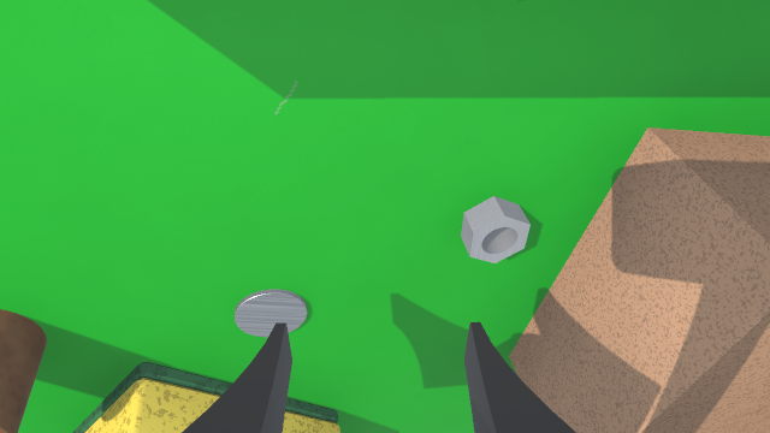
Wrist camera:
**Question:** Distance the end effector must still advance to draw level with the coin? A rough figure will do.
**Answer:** 35 mm

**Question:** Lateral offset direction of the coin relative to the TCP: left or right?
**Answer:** Left

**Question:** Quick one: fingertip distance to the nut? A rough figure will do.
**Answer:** 61 mm

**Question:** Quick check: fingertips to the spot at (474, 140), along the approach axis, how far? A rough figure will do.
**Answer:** 43 mm

